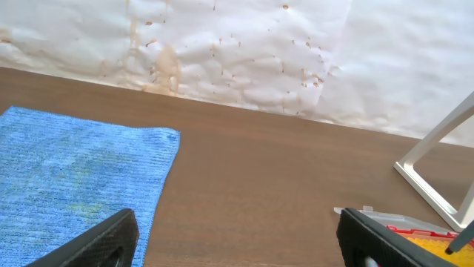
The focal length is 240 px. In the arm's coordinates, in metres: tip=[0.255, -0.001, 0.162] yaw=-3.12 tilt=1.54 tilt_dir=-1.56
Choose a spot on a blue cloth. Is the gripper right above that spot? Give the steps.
Blue cloth: pixel (84, 167)
Going straight down, the gripper lands: below the image
Offset right in the image ~ -0.187 m
Offset up in the image ~ 0.188 m
Image right, in the arm's axes = (cos(yaw), sin(yaw)) = (cos(-3.12), sin(-3.12)) = (-1.000, -0.022)
Image up, in the arm's axes = (-sin(yaw), cos(yaw)) = (0.022, -1.000)
Move = offset right * image right + offset up * image up = -0.187 * (-1.000, -0.022) + 0.188 * (0.022, -1.000) = (0.191, -0.184) m
New position = tip + move = (0.255, -0.001) + (0.191, -0.184) = (0.446, -0.185) m
Length of the move = sqrt(0.191**2 + (-0.184)**2) = 0.265 m
Lined up (within 0.02 m)? 0.265 >= 0.02, so no
